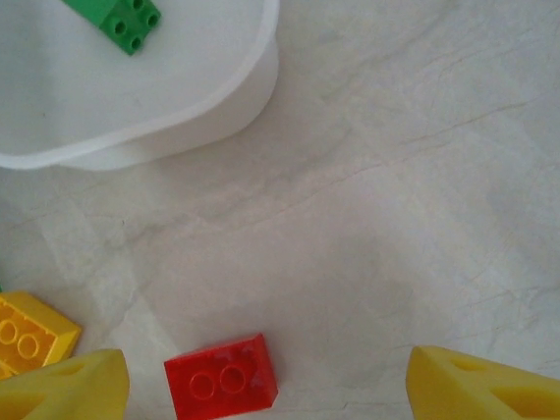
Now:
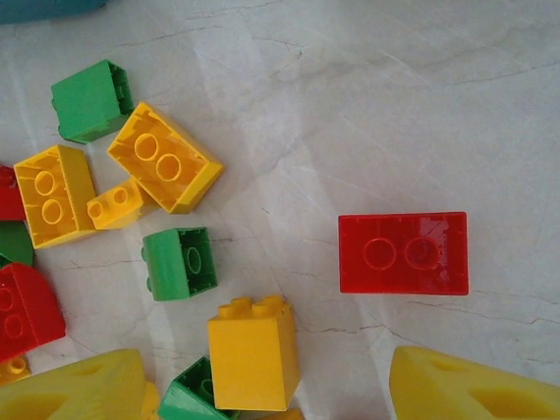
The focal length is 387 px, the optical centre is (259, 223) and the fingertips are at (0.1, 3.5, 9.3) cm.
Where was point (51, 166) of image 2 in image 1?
out of view
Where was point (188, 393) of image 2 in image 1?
out of view
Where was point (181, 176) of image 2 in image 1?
[39, 351]
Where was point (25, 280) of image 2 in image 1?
out of view
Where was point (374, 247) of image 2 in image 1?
[197, 382]
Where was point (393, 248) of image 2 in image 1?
[211, 379]
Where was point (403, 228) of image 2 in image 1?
[215, 360]
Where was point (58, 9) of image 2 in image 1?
out of view
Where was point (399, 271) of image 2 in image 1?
[220, 397]
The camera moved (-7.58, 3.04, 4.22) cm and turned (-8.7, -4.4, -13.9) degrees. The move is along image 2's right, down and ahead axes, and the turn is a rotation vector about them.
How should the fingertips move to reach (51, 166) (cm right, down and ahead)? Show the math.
Match in image 1: out of view, so can't triangulate
Depth by eye ≈ 20.5 cm
Right of the camera = (x − centre x) × depth / focal length = (51 − 259) × 20.5 / 387 = -11.0 cm
Down from the camera = (y − centre y) × depth / focal length = (166 − 223) × 20.5 / 387 = -3.0 cm
Offset = (right, down, depth) − fingertips = (-11.0, -3.0, 20.5) − (0.1, 3.5, 9.3) = (-11.1, -6.5, 11.2) cm
Would closing now pinch that exact spot? no
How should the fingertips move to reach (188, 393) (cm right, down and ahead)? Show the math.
Match in image 1: out of view, so can't triangulate
Depth by eye ≈ 16.9 cm
Right of the camera = (x − centre x) × depth / focal length = (188 − 259) × 16.9 / 387 = -3.1 cm
Down from the camera = (y − centre y) × depth / focal length = (393 − 223) × 16.9 / 387 = 7.4 cm
Offset = (right, down, depth) − fingertips = (-3.1, 7.4, 16.9) − (0.1, 3.5, 9.3) = (-3.2, 3.9, 7.6) cm
Would closing now pinch that exact spot? no
